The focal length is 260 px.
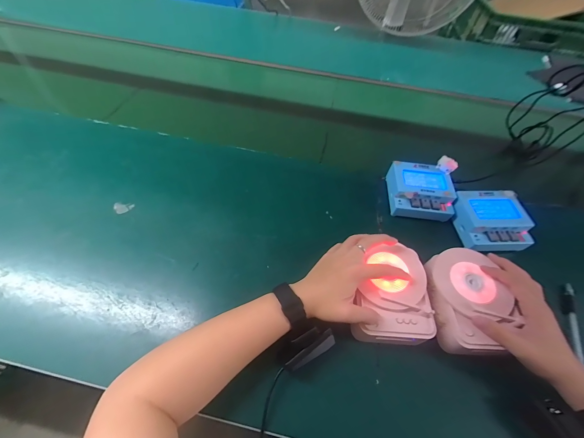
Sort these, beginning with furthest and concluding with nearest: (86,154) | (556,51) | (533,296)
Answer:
1. (556,51)
2. (86,154)
3. (533,296)

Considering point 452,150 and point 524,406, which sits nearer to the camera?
point 524,406

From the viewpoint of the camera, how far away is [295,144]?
705 mm

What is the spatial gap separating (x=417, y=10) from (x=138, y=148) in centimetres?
107.5

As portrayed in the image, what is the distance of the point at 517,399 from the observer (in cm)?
30.9

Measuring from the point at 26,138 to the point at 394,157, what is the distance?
0.987 metres

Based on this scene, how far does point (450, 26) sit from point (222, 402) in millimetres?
1982

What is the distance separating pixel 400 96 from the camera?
3.548 feet

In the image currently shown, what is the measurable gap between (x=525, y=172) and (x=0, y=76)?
1.849 m

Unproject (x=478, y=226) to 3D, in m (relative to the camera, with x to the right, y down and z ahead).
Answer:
(0.300, 0.012, 0.425)

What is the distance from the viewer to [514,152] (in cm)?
64.6

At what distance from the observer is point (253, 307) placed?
1.049ft

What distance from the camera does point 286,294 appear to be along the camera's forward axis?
0.338 metres

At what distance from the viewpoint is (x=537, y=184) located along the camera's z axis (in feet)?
2.251

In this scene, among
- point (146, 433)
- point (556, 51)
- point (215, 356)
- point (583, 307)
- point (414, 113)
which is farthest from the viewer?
point (556, 51)

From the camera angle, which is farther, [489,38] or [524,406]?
[489,38]

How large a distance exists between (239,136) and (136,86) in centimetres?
72.4

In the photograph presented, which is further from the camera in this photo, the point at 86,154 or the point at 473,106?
the point at 473,106

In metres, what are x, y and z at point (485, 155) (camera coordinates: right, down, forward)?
(0.533, -0.174, 0.727)

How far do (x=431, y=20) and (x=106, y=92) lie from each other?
142.3 cm

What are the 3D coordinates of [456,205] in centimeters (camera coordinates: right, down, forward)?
(27.9, -2.3, 44.8)

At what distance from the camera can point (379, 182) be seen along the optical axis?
0.541 meters

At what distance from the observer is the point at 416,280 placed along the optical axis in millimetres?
357
